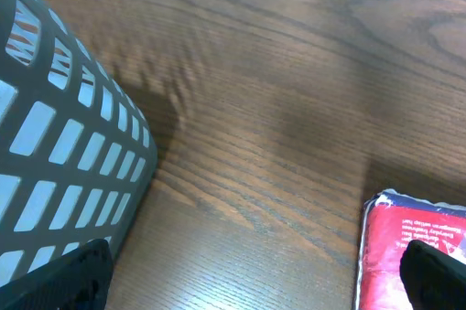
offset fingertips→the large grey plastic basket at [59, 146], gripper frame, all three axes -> Left 99 mm, up 8 mm and forward 65 mm
